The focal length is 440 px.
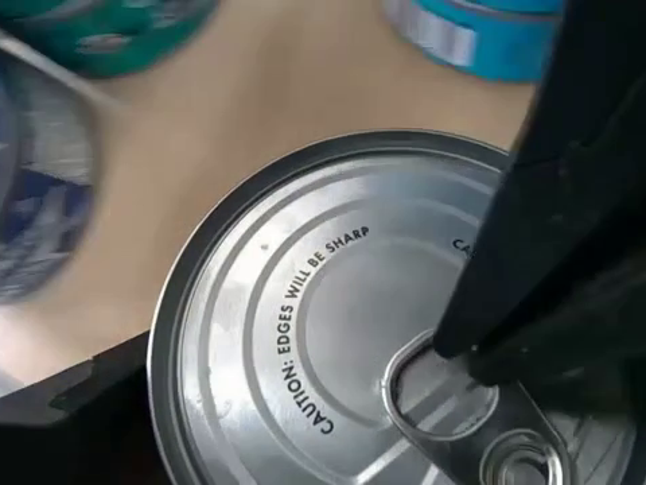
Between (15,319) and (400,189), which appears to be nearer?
(400,189)

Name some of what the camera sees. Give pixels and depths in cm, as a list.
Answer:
- tilted silver-topped tin (361,324): 8.0 cm

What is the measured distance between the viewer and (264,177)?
0.091 m

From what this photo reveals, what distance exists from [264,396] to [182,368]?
16 mm

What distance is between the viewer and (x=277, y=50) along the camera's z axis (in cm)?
14.3

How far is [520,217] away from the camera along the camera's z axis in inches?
2.33

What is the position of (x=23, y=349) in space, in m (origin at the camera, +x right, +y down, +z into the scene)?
(-0.101, 0.036, 0.153)

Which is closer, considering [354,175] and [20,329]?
[354,175]

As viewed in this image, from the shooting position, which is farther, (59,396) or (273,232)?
(273,232)

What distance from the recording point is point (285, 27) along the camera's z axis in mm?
143

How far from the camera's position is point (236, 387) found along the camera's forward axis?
3.09 inches

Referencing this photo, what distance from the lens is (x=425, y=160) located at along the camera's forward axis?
86mm

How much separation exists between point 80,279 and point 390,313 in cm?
11.9

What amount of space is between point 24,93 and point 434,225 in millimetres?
128

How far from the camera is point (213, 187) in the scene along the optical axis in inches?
5.62

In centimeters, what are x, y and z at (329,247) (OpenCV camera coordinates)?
(0.1, 0.1, 8.5)

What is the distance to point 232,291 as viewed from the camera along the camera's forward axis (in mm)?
85
